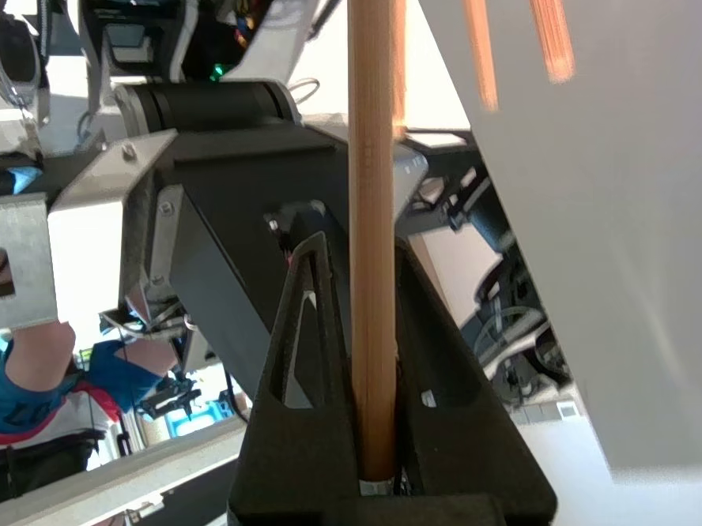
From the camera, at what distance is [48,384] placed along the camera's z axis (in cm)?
112.2

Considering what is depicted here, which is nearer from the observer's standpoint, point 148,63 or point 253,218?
point 253,218

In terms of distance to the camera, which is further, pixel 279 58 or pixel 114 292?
pixel 279 58

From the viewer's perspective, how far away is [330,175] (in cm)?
44.3

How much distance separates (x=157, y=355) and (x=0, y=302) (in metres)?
1.234

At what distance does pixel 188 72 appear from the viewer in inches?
29.72

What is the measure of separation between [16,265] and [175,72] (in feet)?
1.431

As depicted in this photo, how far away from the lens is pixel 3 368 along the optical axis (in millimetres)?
1085

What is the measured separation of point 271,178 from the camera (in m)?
0.413

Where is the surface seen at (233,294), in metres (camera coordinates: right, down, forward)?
(-0.084, 0.022, 0.355)

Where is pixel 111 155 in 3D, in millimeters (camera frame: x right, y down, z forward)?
(-178, -80, 364)

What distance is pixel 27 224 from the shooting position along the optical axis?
0.322 metres

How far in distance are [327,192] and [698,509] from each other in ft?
8.148

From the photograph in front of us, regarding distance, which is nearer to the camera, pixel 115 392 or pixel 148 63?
pixel 148 63

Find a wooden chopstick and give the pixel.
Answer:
(372, 299)

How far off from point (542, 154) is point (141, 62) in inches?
25.51

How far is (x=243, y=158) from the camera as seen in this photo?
41.4cm

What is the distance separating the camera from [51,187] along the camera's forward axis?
32.5 centimetres
